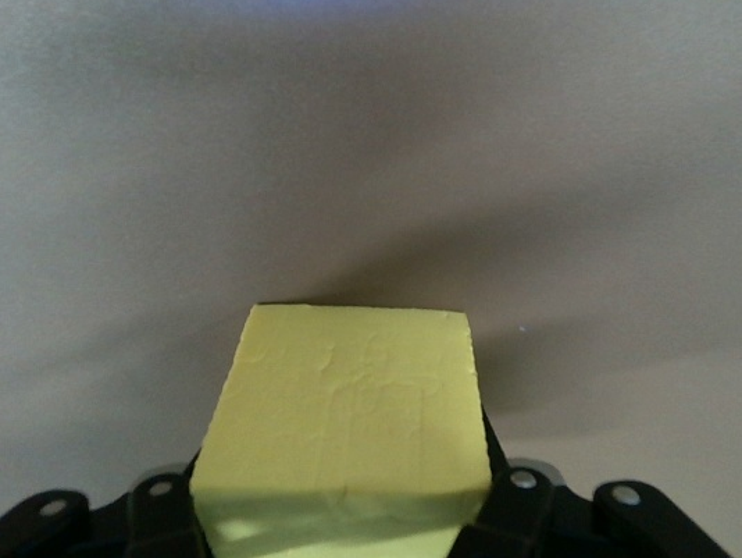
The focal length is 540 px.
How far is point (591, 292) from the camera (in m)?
0.147
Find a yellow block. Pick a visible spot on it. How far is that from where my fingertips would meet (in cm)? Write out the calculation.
Where the fingertips would meet: at (357, 423), depth ≈ 16.4 cm
Yellow block: at (343, 448), depth ≈ 11.3 cm
Ahead = object depth − fingertip depth = 11.3 − 16.4 = -5.1 cm
Right of the fingertips ≈ 0.1 cm
Down from the fingertips ≈ -1.3 cm
Total distance = √(ahead² + right² + down²) = √((-5.1)² + 0.1² + (-1.3)²) = 5.3 cm
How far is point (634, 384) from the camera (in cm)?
16.4
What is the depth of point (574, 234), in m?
0.139
